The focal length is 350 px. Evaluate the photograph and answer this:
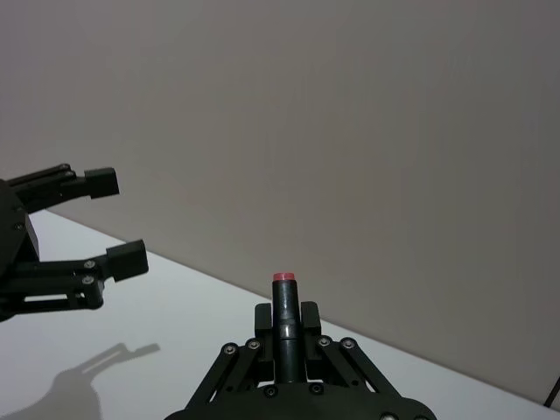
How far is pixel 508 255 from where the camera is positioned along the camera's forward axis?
0.933 ft

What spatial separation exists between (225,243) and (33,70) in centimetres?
38.8

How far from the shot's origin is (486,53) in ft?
0.808

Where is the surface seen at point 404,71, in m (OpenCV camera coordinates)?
(0.102, -0.112, 0.275)

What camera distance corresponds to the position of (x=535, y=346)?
0.299 metres

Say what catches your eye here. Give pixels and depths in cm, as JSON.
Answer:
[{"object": "pen", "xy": [283, 292], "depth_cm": 16.6}]

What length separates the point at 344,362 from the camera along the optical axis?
0.430 feet

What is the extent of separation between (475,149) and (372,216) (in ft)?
0.343

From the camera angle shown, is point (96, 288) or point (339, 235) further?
point (339, 235)

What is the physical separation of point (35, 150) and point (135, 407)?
0.492 m

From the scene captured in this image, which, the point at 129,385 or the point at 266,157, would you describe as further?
the point at 266,157

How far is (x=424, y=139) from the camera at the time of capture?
0.285m

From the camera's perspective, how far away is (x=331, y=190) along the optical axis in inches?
13.45

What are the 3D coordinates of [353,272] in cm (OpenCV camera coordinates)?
(7.9, 6.5, 36.2)

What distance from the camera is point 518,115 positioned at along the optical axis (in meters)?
0.249

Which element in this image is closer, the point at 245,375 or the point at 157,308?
the point at 245,375

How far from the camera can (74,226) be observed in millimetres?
530

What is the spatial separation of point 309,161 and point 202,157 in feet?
0.449
